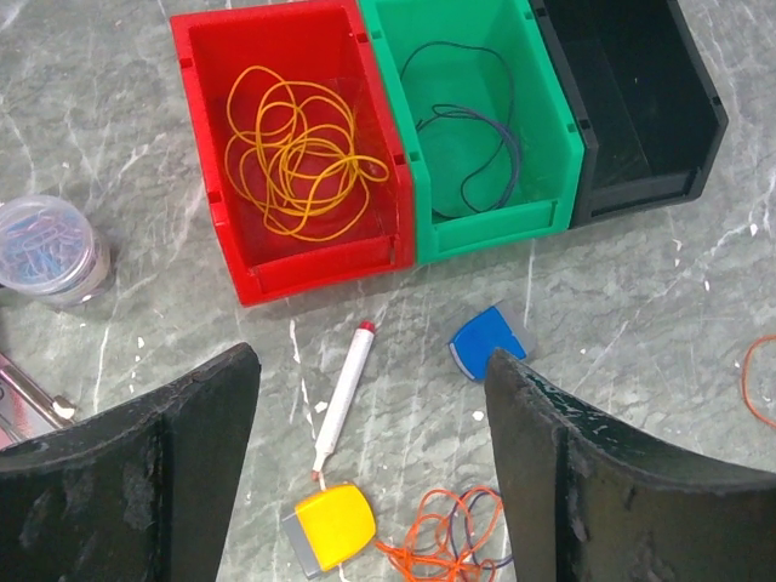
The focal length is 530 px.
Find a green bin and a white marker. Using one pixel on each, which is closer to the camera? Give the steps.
Green bin: at (462, 78), depth ≈ 42.9 cm
White marker: at (341, 400), depth ≈ 35.6 cm
Compare the depths: 35.6 < 42.9
Closer: white marker
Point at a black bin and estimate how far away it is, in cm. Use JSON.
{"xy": [651, 120], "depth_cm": 43.1}
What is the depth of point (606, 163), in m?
0.44
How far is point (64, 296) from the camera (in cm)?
32.0
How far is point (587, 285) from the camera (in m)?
0.41
